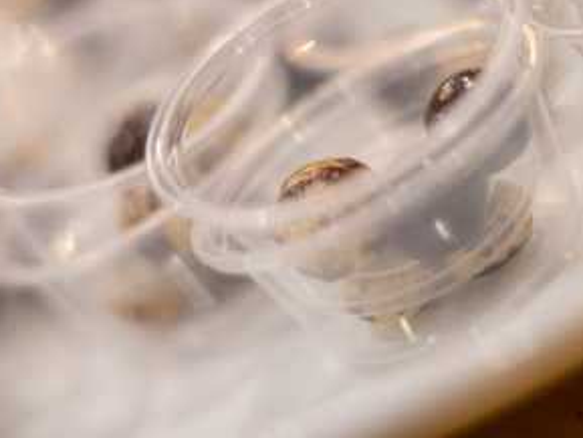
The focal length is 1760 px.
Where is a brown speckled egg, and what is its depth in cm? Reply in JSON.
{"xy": [311, 227], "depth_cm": 36.4}
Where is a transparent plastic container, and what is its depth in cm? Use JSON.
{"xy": [406, 154], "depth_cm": 36.2}
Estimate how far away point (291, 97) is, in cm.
45.2
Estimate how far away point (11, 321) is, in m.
0.444
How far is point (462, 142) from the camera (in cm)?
36.2
